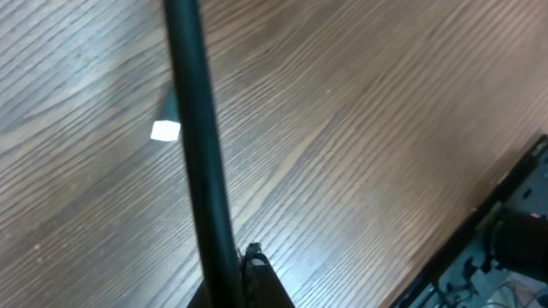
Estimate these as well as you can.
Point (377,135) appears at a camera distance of 0.401 m.
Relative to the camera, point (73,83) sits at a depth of 0.284 m.
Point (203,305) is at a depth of 0.067 m.
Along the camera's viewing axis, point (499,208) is 0.442 m out.
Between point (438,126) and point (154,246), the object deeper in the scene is point (438,126).
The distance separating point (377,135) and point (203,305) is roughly 0.357 m.
